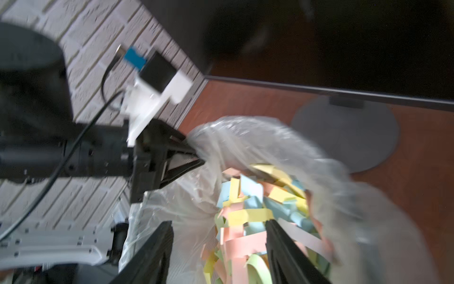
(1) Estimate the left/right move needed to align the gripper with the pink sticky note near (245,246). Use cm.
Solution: 3.1 centimetres to the right, approximately.
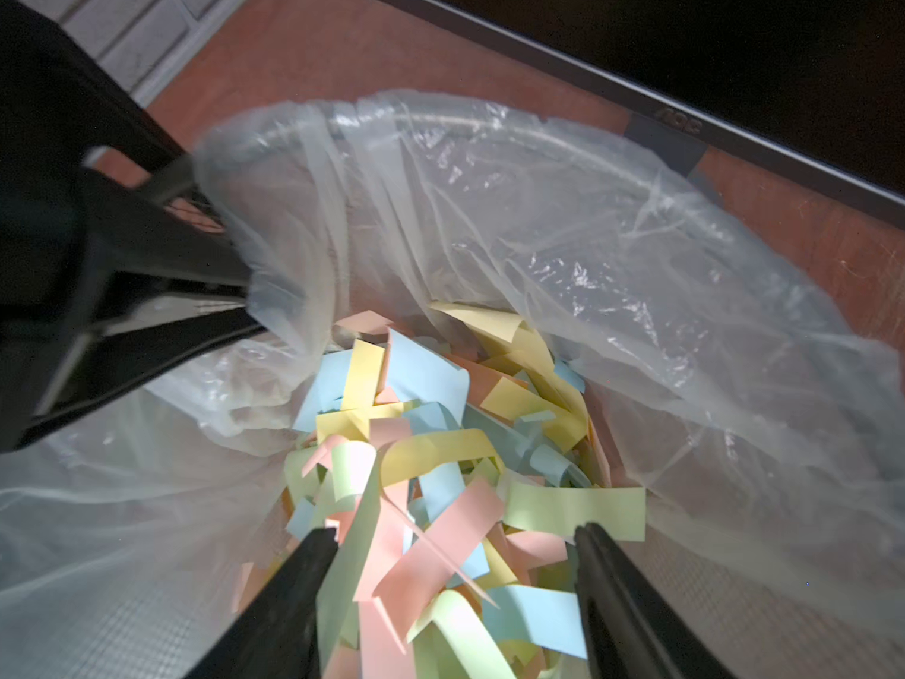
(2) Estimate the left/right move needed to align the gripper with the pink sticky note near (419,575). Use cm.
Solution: 1.7 centimetres to the left, approximately.
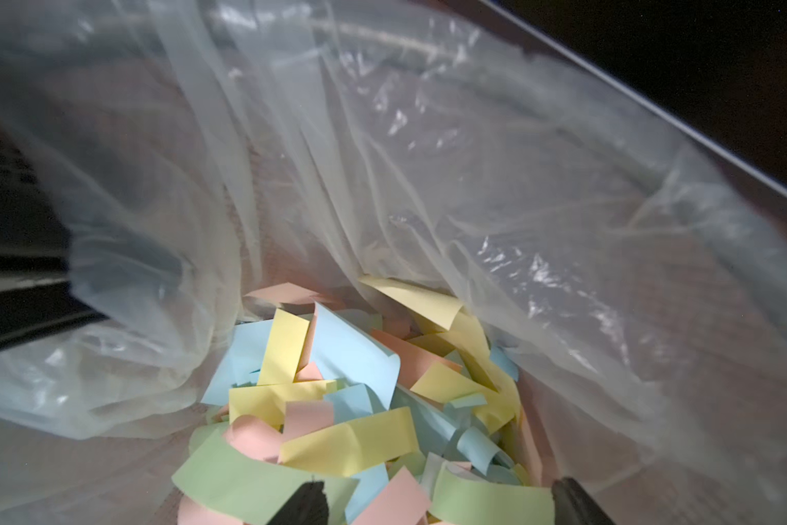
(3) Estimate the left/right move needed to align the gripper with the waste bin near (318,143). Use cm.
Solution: 3.3 centimetres to the left, approximately.
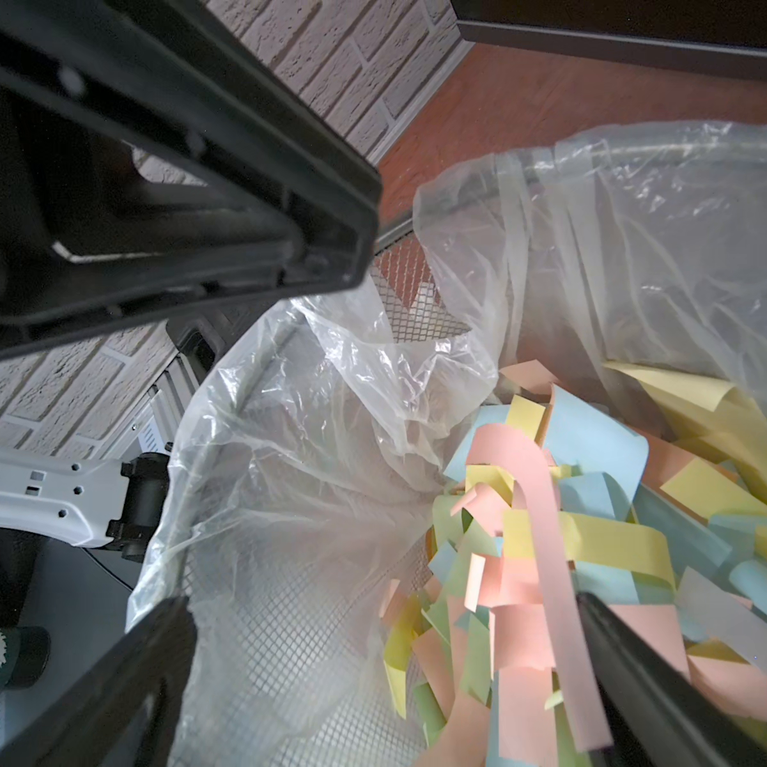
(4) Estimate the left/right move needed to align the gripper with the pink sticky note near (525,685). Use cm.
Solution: 5.1 centimetres to the right, approximately.
